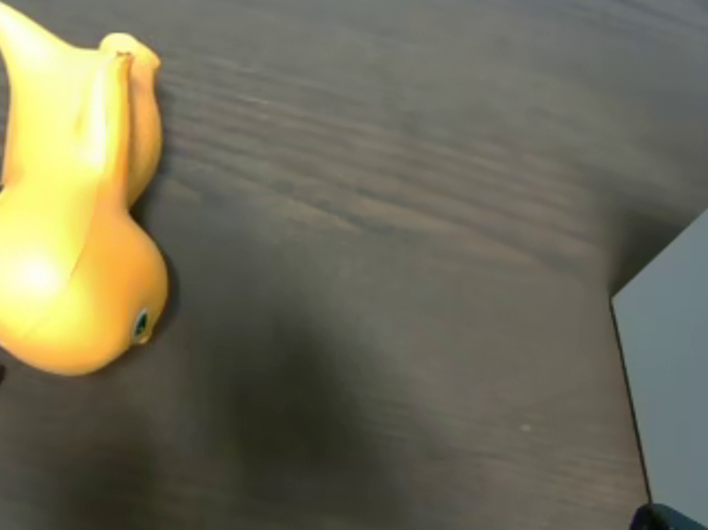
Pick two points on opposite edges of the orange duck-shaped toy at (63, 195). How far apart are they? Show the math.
Actual size ~ 12.5 cm
Opposite edges: (58, 38), (69, 372)
Size in pixels = sqrt((69 - 58)**2 + (372 - 38)**2) = 334 px
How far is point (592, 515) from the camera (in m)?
0.27
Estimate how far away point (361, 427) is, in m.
0.28
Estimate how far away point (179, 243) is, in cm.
30.8
